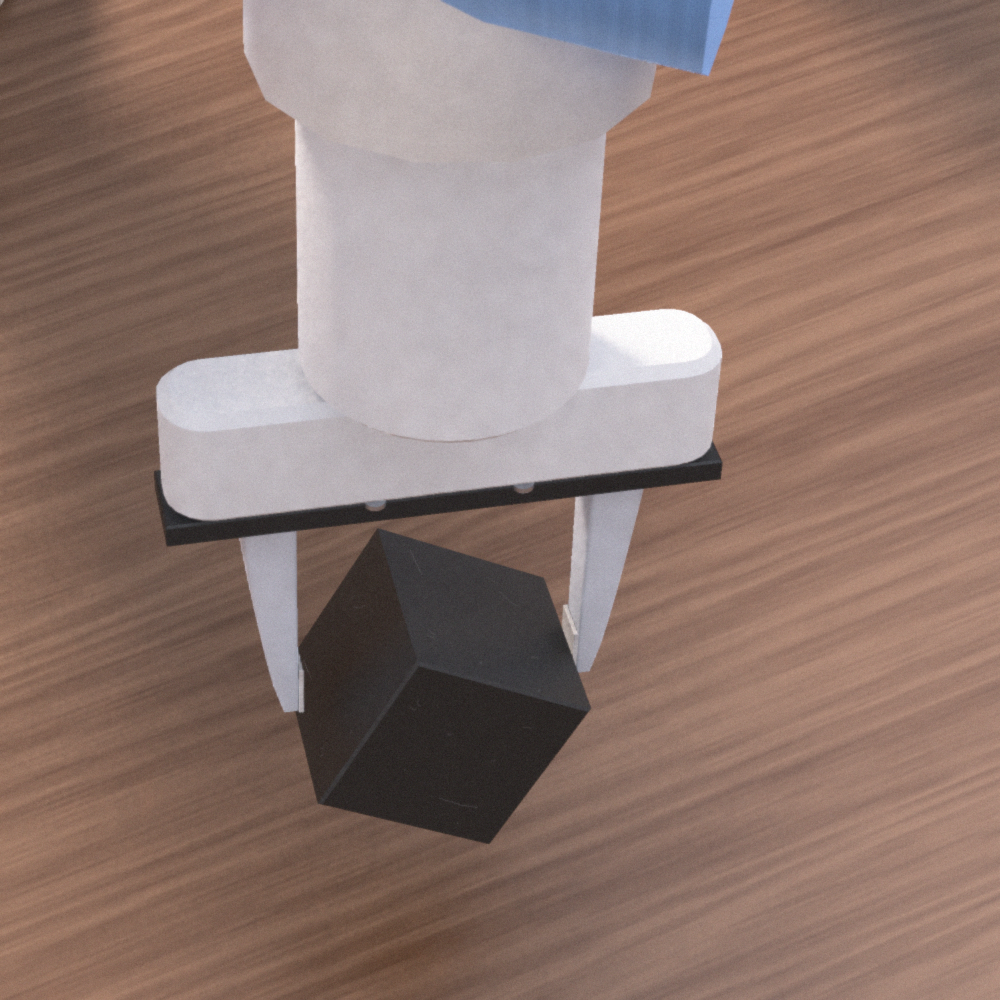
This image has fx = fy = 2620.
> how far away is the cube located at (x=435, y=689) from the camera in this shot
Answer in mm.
Approximately 605 millimeters.
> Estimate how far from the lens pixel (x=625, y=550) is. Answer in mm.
Roughly 616 millimeters.
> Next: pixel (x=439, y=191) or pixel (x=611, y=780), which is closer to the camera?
Pixel (x=439, y=191), by the look of it.
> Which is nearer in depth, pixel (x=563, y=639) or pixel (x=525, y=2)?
That would be pixel (x=525, y=2).
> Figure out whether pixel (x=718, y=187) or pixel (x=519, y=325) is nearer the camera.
That would be pixel (x=519, y=325).
